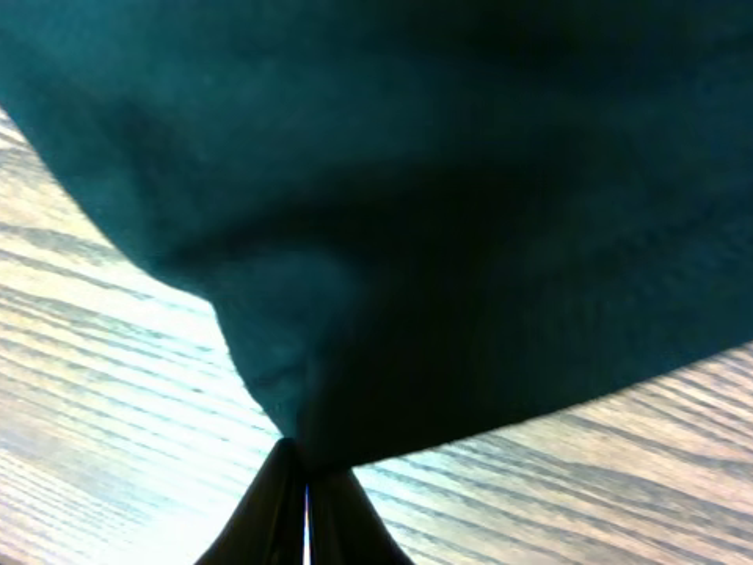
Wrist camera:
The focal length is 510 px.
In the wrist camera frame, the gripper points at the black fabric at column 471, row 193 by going up.
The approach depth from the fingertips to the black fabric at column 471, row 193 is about 0.9 inches.
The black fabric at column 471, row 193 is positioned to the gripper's right.
